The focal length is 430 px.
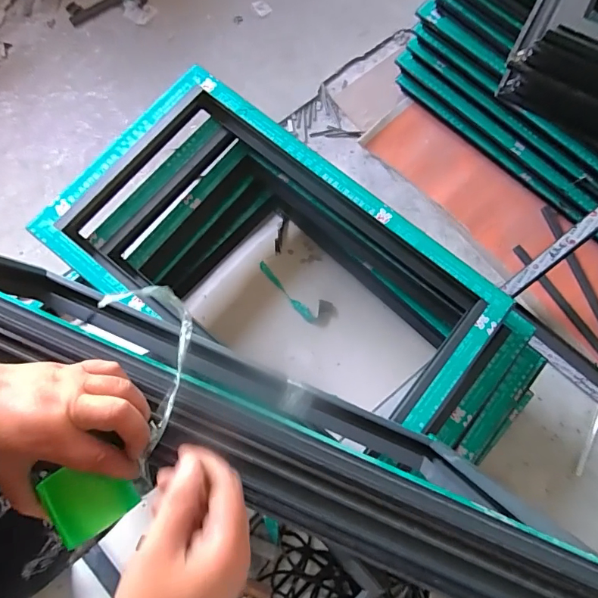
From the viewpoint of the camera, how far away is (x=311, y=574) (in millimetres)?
1223

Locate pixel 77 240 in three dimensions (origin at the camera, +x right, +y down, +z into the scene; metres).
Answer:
(-0.536, -0.142, 1.039)

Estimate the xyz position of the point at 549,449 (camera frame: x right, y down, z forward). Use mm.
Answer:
(785, 470, 1343)

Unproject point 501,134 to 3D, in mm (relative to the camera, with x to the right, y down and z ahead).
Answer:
(640, -520, 1356)

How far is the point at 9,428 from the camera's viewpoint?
29.2 centimetres

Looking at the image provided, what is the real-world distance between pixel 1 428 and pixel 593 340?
1.546 metres

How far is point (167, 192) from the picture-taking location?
112.6cm

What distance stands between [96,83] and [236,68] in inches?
20.15

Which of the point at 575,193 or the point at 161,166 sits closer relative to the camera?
the point at 161,166

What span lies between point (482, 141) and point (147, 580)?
5.010 feet

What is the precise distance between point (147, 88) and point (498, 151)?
1.234 meters

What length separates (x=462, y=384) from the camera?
100.2 cm

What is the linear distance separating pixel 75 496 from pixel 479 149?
4.976ft

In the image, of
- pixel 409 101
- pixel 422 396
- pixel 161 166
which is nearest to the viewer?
pixel 422 396

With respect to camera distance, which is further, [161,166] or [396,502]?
[161,166]

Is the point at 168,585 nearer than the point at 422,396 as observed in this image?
Yes

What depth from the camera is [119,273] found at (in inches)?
41.36

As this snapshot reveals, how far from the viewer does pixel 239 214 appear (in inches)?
49.80

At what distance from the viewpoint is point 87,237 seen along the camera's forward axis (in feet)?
3.481

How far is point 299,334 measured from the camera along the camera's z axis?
138.1 cm

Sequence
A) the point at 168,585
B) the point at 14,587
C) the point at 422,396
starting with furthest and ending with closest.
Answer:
the point at 422,396 → the point at 14,587 → the point at 168,585

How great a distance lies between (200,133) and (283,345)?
66.7cm

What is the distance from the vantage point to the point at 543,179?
135.8cm
